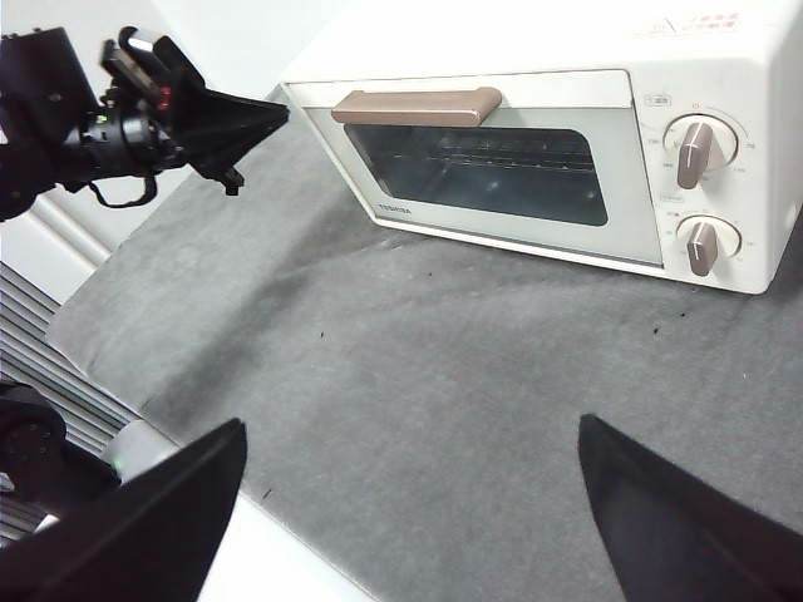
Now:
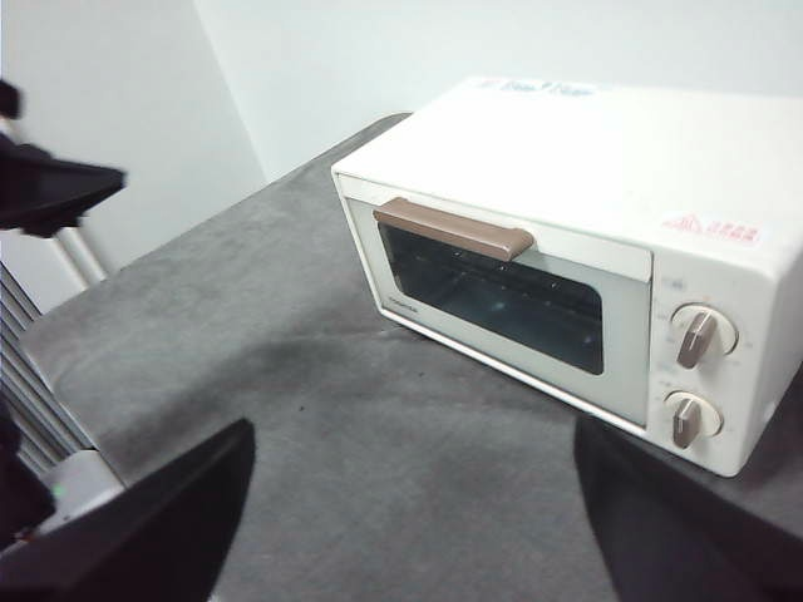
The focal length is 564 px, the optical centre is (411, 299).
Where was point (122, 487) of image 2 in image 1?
[174, 447]
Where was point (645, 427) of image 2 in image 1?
[663, 265]
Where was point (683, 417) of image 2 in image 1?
[697, 242]
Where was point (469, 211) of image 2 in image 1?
[429, 84]
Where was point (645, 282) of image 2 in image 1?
[628, 108]
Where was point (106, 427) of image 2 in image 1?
[145, 396]
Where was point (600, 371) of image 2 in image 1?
[605, 221]
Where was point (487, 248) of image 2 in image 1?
[454, 118]
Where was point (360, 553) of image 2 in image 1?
[407, 453]
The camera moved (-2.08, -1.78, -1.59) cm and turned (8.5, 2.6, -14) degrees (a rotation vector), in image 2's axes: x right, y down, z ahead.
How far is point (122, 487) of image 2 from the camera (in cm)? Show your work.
Match in image 1: (174, 447)
Lens distortion: small
Corrected for the turn = (174, 447) rotated by (-8.5, -2.6, 14) degrees = (91, 473)
Disparity in x = 91 − 122 = -31 px
Pixels from centre = 91 − 411 = -320 px
Depth = (focal length × move right − pixels from centre × move ahead) / disparity = (564 × (-2.08) − (-320) × (-1.59)) / (-31) = (-1173.12 − 508.8) / (-31) = -1681.92 / (-31) = 54.3 cm
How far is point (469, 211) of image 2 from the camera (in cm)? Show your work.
Match in image 1: (429, 84)
Lens distortion: small
Corrected for the turn = (429, 84) rotated by (-8.5, -2.6, 14) degrees = (443, 182)
Disparity in y = 182 − 211 = -29 px
Pixels from centre = 182 − 299 = -117 px
Depth = (focal length × move down − pixels from centre × move ahead) / disparity = (564 × (-1.78) − (-117) × (-1.59)) / (-29) = (-1003.92 − 186.03) / (-29) = -1189.95 / (-29) = 41.0 cm
